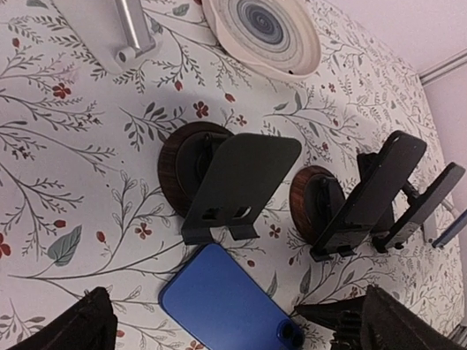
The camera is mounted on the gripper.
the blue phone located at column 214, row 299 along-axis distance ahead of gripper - 8.8cm
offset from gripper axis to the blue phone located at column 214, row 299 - left: 1.9cm, then down: 11.1cm
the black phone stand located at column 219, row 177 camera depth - 19.8cm
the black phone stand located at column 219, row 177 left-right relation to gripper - left
